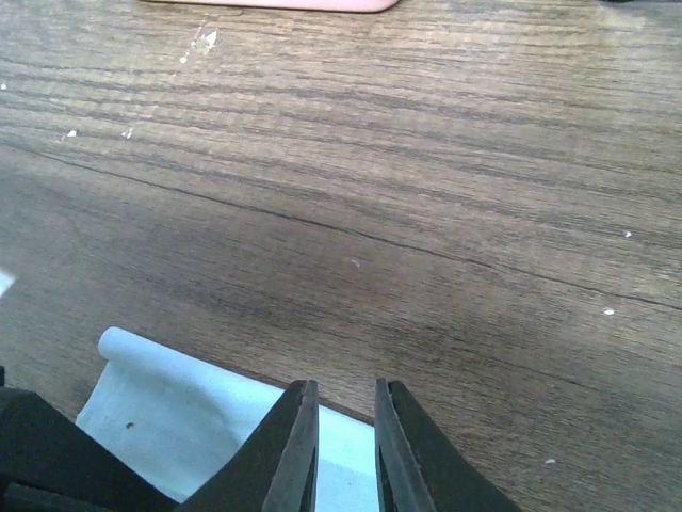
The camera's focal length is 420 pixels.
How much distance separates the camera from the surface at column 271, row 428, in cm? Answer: 7.1
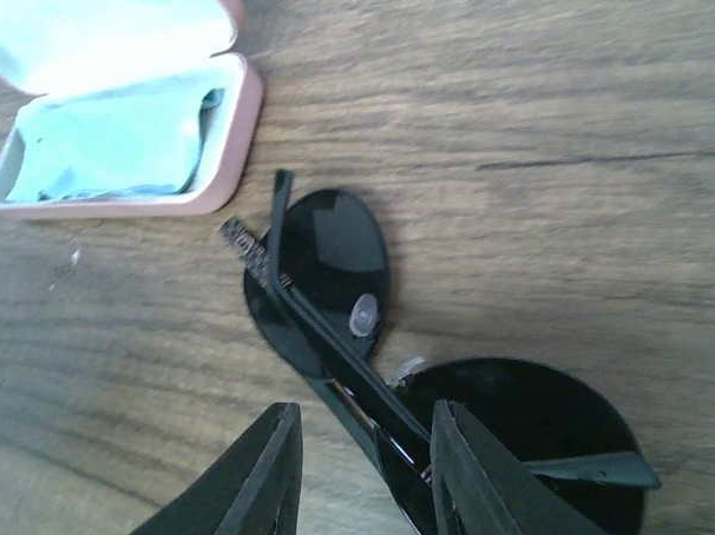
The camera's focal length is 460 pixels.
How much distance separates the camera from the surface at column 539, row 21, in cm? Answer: 15.0
